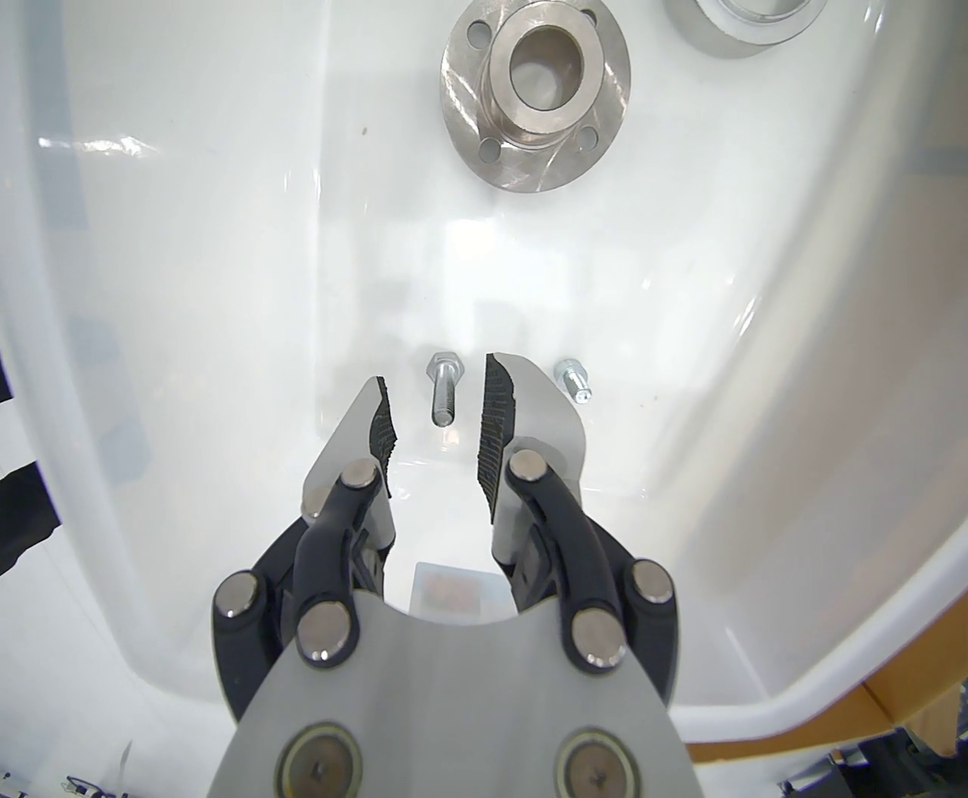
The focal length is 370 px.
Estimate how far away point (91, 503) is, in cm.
6.7
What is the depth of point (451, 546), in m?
0.202
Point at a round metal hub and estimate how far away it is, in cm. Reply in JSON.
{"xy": [535, 78], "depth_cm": 10.6}
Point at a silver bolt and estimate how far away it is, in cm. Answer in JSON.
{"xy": [445, 366], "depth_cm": 14.7}
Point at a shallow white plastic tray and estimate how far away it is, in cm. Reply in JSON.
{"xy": [260, 239], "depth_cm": 12.8}
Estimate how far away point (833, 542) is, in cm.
10.2
